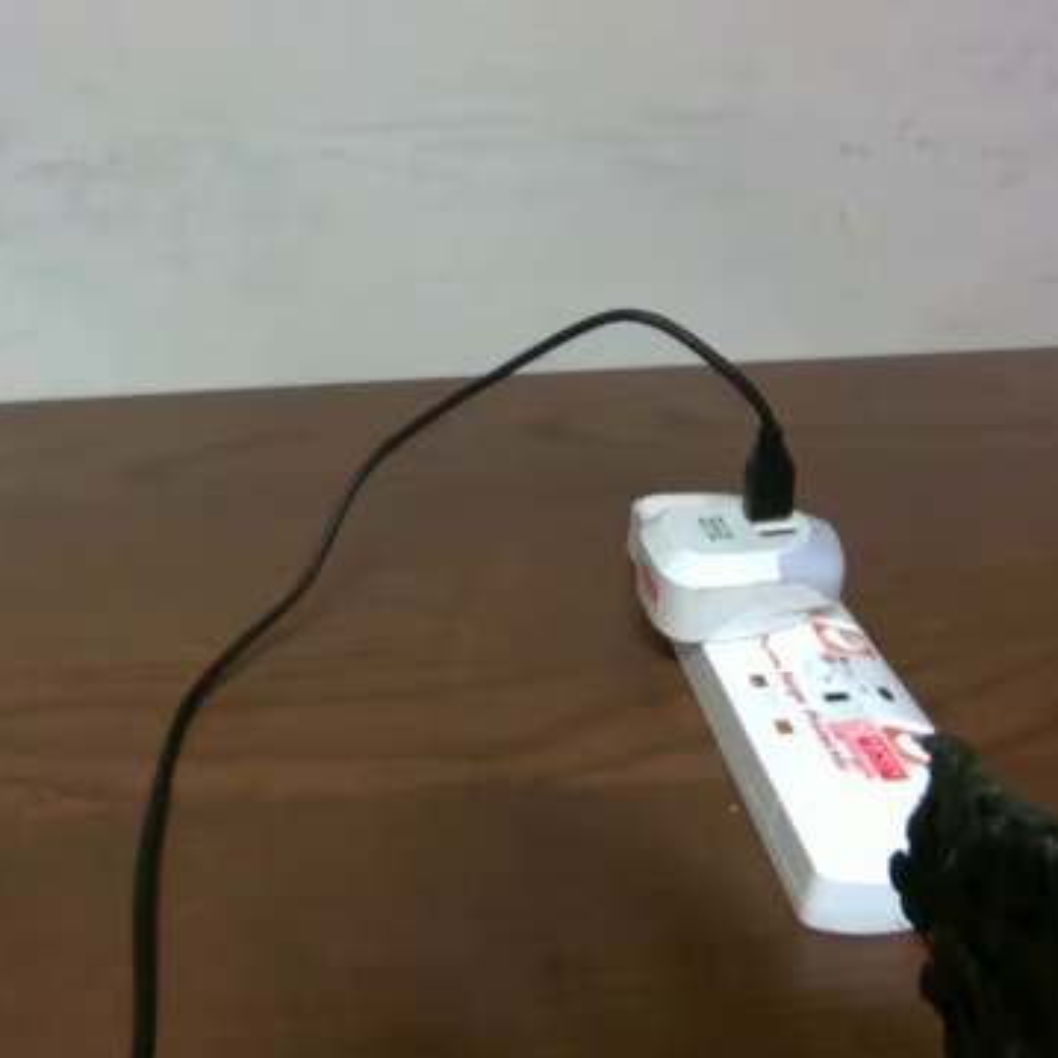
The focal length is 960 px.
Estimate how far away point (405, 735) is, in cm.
34.5
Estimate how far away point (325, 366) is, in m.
0.621
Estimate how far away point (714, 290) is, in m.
0.607
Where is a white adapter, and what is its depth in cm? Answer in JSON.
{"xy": [817, 723], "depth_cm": 30.5}
